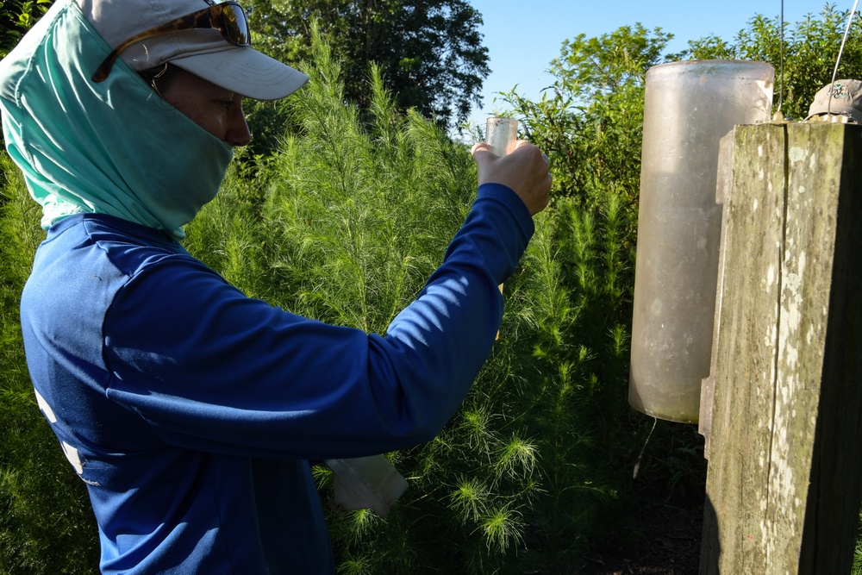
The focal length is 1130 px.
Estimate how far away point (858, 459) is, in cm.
90.0
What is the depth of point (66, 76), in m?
0.793
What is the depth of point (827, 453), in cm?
88.1
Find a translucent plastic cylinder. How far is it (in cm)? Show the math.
Pixel: (683, 223)
Edges: (659, 417), (706, 60)
Size in pixels = √((706 − 659)² + (417 − 60)²) = 360 px
Actual size ≈ 34.3 cm
Distance from the camera = focal length × actual size ÷ size in pixels = 1130 × 34.3 ÷ 360 = 107.7 cm
